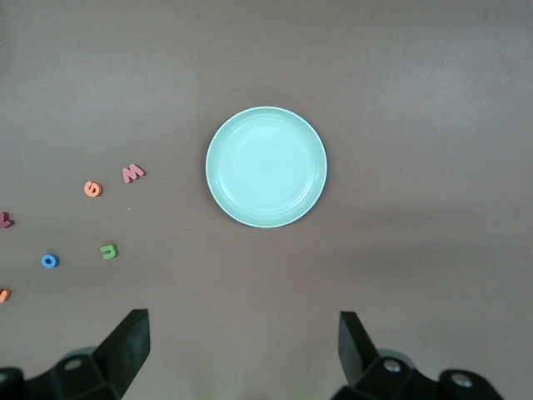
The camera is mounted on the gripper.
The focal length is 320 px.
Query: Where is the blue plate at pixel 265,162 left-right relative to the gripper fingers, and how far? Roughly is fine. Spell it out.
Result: right: one centimetre
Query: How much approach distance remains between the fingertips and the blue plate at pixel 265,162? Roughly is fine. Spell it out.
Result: forty centimetres
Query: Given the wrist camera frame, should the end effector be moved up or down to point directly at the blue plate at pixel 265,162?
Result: up
